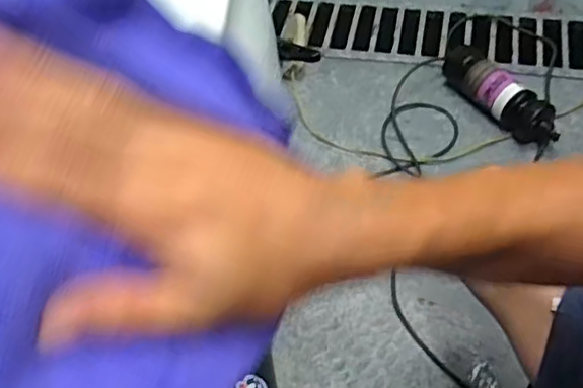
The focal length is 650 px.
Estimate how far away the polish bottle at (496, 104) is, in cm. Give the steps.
Edge pixels: (447, 51), (556, 140)
Real span ≈ 26.9 cm
Apparent span = √((556 − 447)² + (140 − 51)²) = 141 px
Depth = focal length × real span ÷ apparent span = 650 × 26.9 ÷ 141 = 124.0 cm
